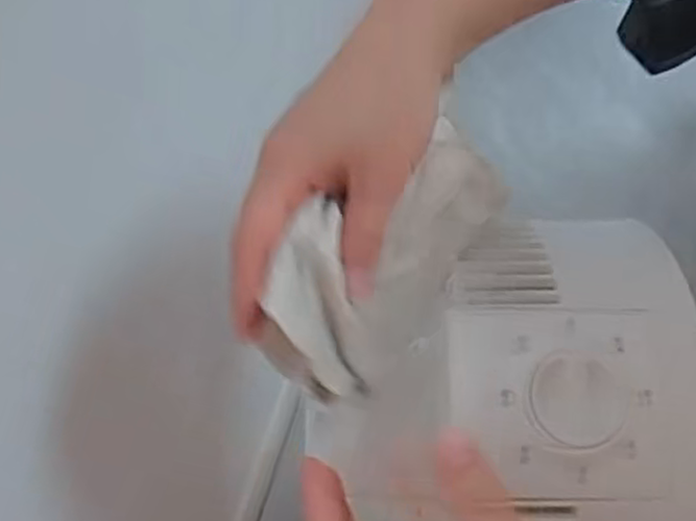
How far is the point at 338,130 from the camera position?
328mm

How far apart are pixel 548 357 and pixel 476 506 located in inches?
3.69

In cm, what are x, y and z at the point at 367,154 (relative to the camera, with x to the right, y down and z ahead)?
(0.8, -4.5, 32.9)

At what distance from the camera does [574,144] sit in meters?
1.388

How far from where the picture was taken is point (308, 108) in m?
0.326

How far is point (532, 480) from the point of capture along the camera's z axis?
32.4cm

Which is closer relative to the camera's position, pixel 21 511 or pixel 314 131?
pixel 314 131

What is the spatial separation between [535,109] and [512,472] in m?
1.122

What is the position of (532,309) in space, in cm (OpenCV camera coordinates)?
(8.4, 2.3, 35.0)

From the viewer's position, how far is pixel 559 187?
56.08 inches

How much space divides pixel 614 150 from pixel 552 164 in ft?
0.362

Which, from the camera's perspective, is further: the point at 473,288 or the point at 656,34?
the point at 473,288

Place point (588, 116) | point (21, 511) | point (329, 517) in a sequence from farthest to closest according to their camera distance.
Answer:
point (588, 116) → point (21, 511) → point (329, 517)

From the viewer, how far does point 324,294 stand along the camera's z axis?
13.13 inches

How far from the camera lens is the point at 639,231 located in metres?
0.407

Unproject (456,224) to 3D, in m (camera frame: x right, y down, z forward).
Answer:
(0.052, -0.017, 0.367)

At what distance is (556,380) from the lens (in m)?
0.333

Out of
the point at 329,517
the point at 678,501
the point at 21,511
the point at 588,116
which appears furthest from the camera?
the point at 588,116

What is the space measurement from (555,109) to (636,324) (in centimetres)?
107.6

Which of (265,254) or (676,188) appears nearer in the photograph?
(265,254)

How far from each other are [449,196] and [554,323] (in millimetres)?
75

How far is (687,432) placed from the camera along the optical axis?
12.83 inches

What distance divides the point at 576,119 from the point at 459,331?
3.647ft
